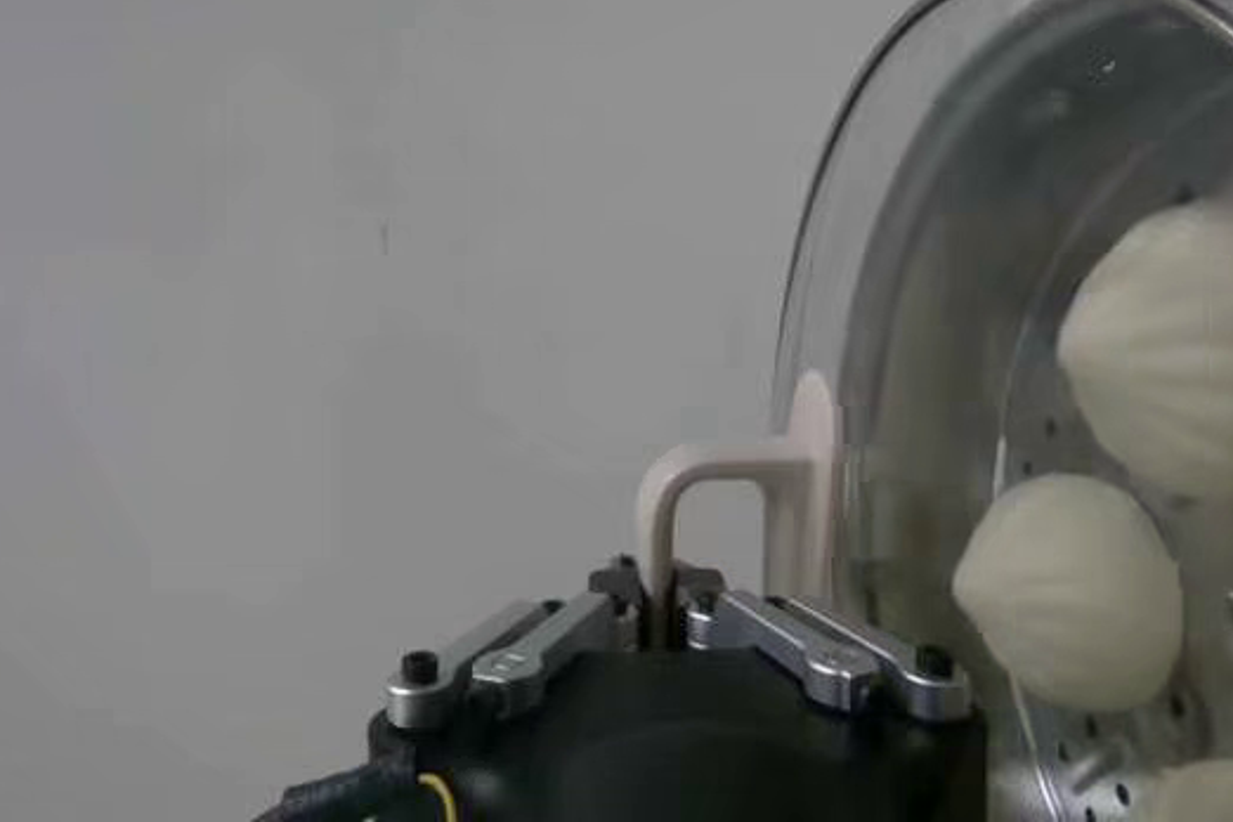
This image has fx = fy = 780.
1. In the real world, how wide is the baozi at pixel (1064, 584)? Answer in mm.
63
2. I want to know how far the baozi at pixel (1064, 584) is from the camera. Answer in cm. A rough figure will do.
24
